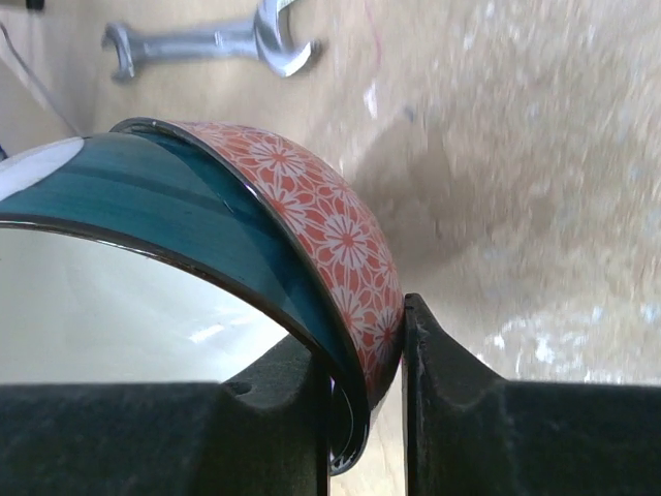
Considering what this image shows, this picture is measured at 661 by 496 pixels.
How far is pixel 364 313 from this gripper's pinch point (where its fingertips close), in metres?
0.05

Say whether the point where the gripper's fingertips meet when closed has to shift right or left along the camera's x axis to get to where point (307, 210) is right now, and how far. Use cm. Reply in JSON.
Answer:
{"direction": "left", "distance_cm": 1.8}

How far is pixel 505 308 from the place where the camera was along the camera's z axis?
162mm

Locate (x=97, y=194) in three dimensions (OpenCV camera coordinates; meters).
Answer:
(-0.043, -0.010, 0.087)

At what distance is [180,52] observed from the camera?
245mm

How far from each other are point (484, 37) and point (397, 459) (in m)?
0.19

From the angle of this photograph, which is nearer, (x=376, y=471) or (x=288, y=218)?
(x=288, y=218)

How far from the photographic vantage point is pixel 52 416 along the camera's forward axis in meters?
0.03

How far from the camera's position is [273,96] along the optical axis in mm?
213

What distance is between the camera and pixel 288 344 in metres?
0.10

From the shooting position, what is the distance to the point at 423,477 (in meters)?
0.08

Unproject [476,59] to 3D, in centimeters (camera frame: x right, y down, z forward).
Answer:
(4.9, -6.4, 14.8)

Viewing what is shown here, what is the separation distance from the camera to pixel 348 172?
195mm

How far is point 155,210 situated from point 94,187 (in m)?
0.01

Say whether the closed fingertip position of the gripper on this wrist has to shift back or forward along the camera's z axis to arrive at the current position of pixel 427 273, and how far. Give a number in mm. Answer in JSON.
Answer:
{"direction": "forward", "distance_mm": 32}

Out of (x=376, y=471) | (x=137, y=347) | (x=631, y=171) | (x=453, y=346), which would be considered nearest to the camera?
(x=453, y=346)

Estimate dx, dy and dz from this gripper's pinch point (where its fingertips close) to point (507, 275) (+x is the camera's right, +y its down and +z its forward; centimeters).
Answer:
(5.2, -0.8, 1.0)

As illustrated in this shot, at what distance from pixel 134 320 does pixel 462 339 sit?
12.2 centimetres

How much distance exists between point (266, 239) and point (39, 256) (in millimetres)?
80

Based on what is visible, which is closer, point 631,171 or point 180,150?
point 180,150

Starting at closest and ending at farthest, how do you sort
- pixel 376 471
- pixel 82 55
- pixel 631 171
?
pixel 631 171, pixel 376 471, pixel 82 55

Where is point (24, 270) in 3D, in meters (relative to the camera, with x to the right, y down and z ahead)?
(-0.085, 0.006, 0.133)

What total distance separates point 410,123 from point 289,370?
117 mm

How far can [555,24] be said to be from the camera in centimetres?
13.0

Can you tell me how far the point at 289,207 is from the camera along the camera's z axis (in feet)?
0.33

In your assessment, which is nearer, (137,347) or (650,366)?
(650,366)

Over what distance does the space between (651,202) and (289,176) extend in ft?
0.35
